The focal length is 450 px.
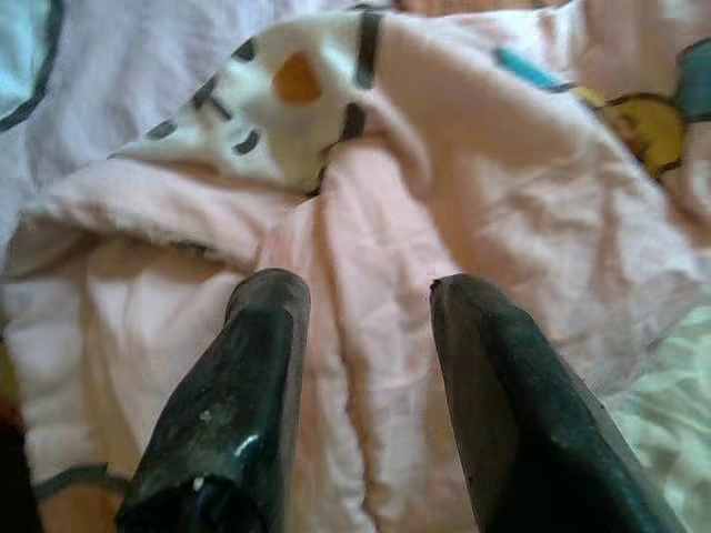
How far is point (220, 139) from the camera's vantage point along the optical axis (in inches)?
8.93

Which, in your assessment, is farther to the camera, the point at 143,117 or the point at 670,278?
the point at 143,117

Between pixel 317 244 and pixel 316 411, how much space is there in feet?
0.23

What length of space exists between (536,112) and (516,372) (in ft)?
0.53

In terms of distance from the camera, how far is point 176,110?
260 mm

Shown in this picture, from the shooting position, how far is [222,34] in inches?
11.24

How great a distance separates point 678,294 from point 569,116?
0.281ft

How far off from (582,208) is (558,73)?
0.370 ft

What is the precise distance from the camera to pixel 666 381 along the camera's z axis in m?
0.25

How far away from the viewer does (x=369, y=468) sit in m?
0.19

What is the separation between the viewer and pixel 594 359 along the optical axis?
17.3 centimetres

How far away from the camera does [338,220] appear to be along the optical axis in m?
0.19

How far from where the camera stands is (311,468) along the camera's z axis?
18.7cm

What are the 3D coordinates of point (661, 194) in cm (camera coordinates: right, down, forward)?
(13.0, -2.9, 18.3)

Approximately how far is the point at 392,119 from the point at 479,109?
39 mm

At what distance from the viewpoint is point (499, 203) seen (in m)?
0.19

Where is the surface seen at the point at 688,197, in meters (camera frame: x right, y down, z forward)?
(0.140, -0.028, 0.182)

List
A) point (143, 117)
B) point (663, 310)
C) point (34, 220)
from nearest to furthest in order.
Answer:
1. point (663, 310)
2. point (34, 220)
3. point (143, 117)

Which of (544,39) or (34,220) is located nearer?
(34,220)

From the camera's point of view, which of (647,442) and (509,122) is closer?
(509,122)

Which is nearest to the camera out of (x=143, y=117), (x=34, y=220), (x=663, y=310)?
(x=663, y=310)

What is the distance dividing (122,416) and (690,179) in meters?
0.28

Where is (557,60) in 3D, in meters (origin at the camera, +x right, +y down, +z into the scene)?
(0.121, -0.120, 0.258)
